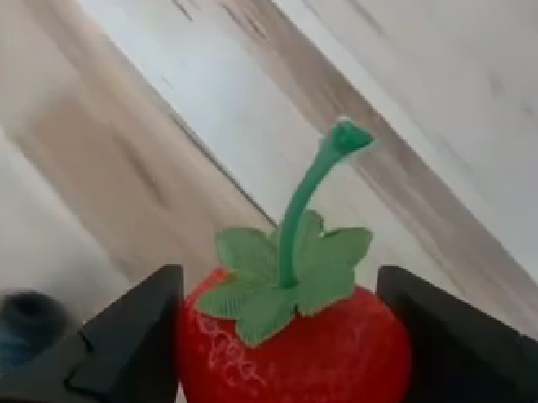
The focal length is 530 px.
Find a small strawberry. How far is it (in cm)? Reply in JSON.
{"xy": [292, 351], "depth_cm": 7.9}
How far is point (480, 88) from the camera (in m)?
0.15
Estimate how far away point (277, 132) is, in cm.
15.7
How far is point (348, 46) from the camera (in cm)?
15.8
